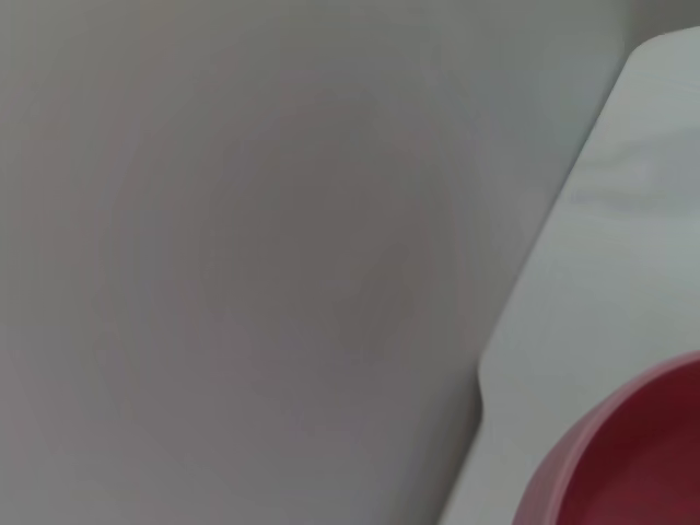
The picture puts the point at x=503, y=361 at a depth of forty-three centimetres.
Comparing the point at x=118, y=463 with the point at x=336, y=162, the object at greater depth is the point at x=336, y=162.
From where the picture was taken, the point at x=454, y=103 is about forty-one centimetres away.
Of the point at x=283, y=509 and the point at x=428, y=303, the more distant from the viewpoint is the point at x=428, y=303.
The distance separating the point at x=283, y=509 and the point at x=118, y=463 is roughly ten centimetres.
The point at x=37, y=441 lies at roughly twenty-six centimetres from the camera.
A straight line from the point at x=428, y=303 to the point at x=454, y=103 would be thirteen centimetres long.
